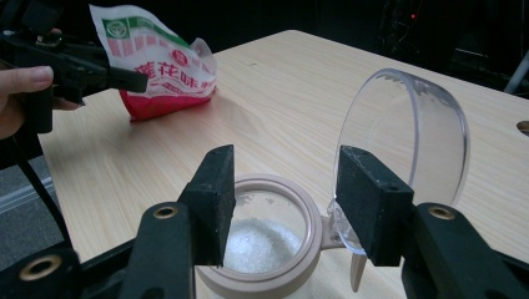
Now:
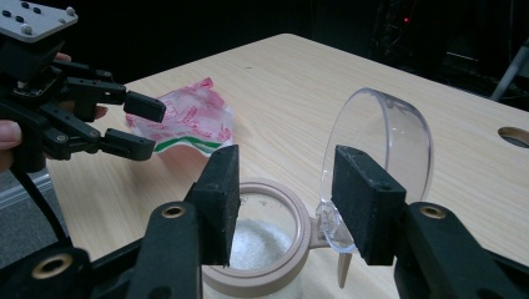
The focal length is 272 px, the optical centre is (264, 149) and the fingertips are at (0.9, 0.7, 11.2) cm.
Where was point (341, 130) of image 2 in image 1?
[354, 121]
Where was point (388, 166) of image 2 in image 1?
[418, 155]
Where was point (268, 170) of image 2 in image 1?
[274, 166]
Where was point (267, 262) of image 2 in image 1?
[275, 264]
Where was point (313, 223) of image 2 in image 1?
[325, 222]
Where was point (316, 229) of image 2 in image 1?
[328, 229]
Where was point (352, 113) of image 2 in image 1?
[368, 101]
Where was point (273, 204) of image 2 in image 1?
[281, 202]
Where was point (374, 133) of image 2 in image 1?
[398, 120]
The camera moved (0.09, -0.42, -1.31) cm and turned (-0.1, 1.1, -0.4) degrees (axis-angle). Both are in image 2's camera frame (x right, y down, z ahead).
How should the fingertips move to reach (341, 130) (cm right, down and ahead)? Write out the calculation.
Match in image 1: (354, 121)
Lens distortion: small
With the camera's turn undone = (354, 121) rotated by (0.1, -1.1, 0.4) degrees = (348, 121)
Parallax in y = 121 - 130 = -9 px, too small to triangulate
Depth by eye ≈ 16.0 cm
Right of the camera = (x - centre x) × depth / focal length = (341 - 264) × 16.0 / 272 = 4.5 cm
Down from the camera = (y - centre y) × depth / focal length = (130 - 149) × 16.0 / 272 = -1.1 cm
From the fingertips = (right, down, depth) - fingertips = (4.5, -1.1, 16.0) - (0.9, 0.7, 11.2) = (3.6, -1.8, 4.8) cm
Would closing now pinch that exact spot? no
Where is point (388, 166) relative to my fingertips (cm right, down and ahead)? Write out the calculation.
Match in image 1: (418, 155)
Lens distortion: small
With the camera's turn undone = (418, 155) rotated by (0.1, -1.1, 0.4) degrees = (411, 156)
Parallax in x = 411 - 388 = 23 px
Pixels from centre = 411 - 264 = 147 px
Depth = (focal length × move right - pixels from centre × move ahead) / parallax = (272 × 0.09 - 147 × (-1.31)) / 23 = (24.48 - (-192.57)) / 23 = 217.05 / 23 = 9.4 cm
Right of the camera = (x - centre x) × depth / focal length = (388 - 264) × 9.4 / 272 = 4.3 cm
Down from the camera = (y - centre y) × depth / focal length = (166 - 149) × 9.4 / 272 = 0.6 cm
From the fingertips = (right, down, depth) - fingertips = (4.3, 0.6, 9.4) - (0.9, 0.7, 11.2) = (3.4, -0.1, -1.8) cm
Would closing now pinch that exact spot? maybe
